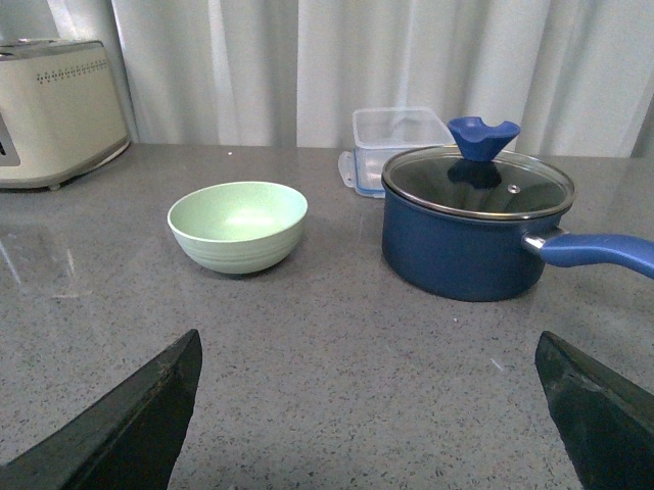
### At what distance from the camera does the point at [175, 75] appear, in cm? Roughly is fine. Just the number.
71

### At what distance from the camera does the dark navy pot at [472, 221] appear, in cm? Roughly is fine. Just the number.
31

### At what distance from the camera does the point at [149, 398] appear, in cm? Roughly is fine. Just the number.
8

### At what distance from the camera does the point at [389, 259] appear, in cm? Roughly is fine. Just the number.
40

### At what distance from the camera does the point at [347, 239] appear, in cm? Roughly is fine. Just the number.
46

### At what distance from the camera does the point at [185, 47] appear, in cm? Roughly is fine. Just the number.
70

